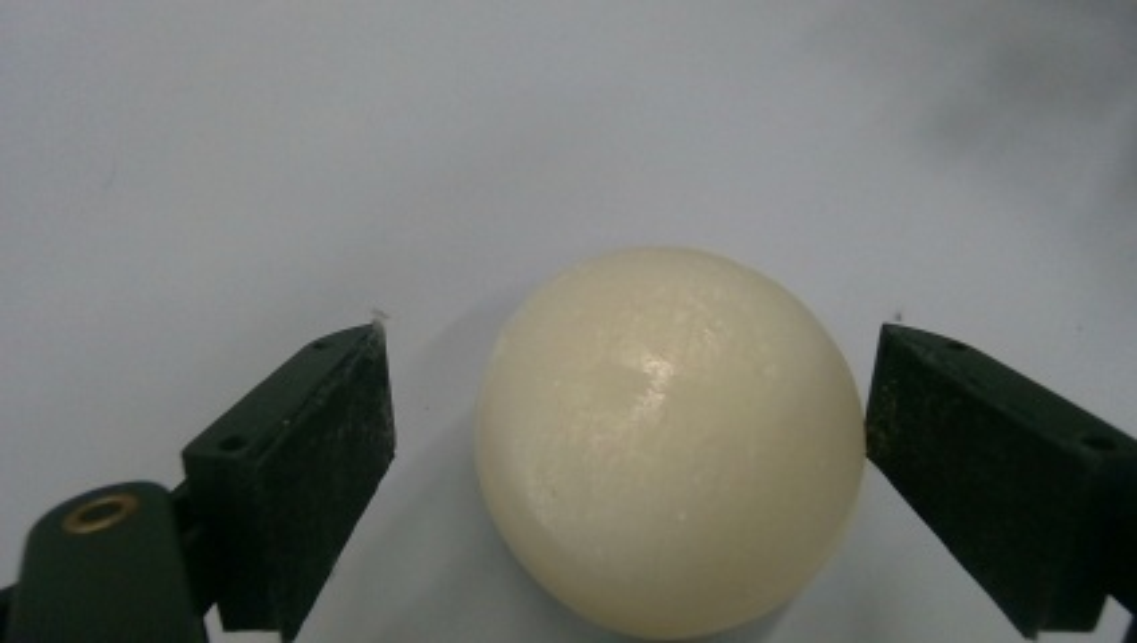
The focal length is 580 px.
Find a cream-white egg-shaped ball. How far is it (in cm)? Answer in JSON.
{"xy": [669, 440], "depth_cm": 8.9}
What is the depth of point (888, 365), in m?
0.09
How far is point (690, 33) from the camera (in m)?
0.19
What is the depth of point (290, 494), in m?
0.07
